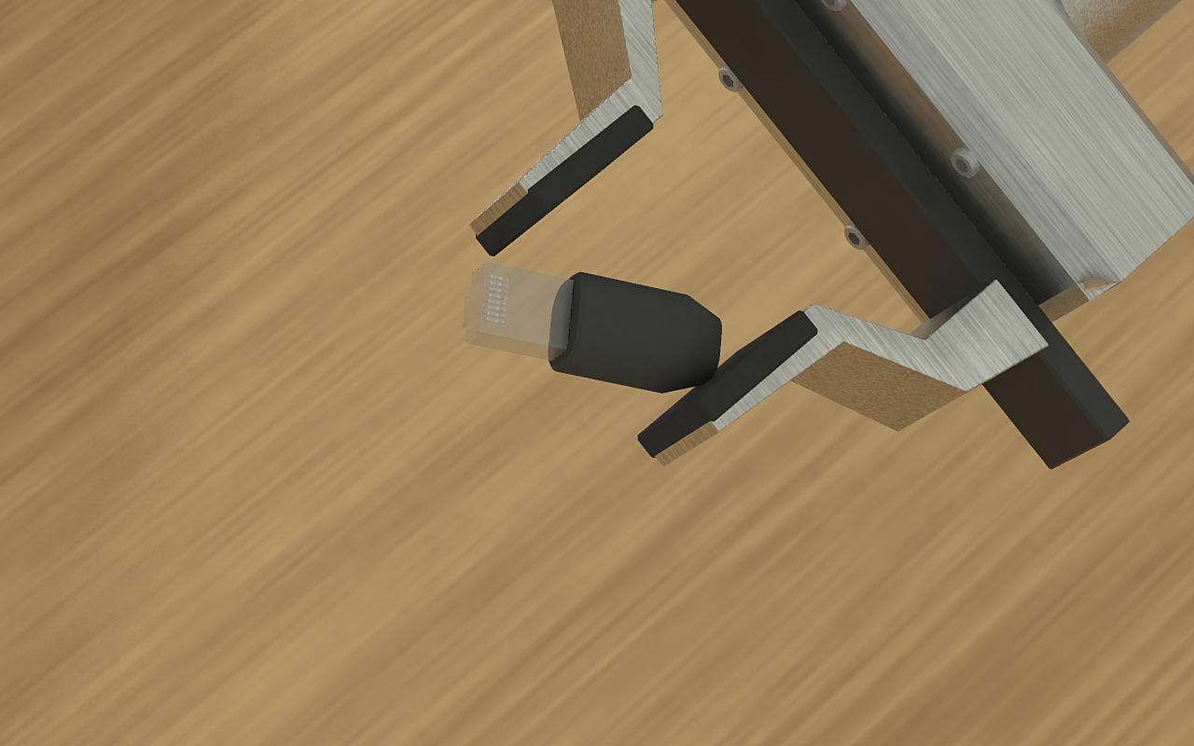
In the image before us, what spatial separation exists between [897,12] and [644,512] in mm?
134

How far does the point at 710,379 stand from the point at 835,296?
140mm

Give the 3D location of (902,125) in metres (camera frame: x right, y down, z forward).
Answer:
(0.049, -0.040, 0.663)

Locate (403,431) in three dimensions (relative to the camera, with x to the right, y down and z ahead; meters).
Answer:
(-0.036, 0.011, 0.765)

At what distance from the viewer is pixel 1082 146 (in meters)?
0.66

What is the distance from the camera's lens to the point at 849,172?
0.67 meters

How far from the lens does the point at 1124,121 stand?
661 millimetres

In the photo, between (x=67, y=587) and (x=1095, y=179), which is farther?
(x=67, y=587)

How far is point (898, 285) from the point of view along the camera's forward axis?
693mm

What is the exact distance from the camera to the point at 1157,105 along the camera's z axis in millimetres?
820

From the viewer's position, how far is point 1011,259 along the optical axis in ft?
2.18

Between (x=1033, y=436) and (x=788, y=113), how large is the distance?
0.07 meters

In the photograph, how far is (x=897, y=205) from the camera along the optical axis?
0.67 meters

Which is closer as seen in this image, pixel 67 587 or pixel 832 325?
pixel 832 325

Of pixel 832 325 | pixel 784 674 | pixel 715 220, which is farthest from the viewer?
pixel 715 220

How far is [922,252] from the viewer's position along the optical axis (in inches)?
26.38

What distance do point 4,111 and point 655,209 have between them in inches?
5.32

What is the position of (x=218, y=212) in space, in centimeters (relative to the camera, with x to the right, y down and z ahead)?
(-7.4, -3.2, 80.7)

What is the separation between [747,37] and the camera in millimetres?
669

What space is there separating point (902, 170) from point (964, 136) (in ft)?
0.05

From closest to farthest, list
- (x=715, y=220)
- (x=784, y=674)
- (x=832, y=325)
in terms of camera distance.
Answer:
(x=832, y=325) < (x=784, y=674) < (x=715, y=220)

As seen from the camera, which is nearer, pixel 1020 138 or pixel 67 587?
pixel 1020 138

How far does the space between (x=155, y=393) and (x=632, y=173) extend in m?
0.11
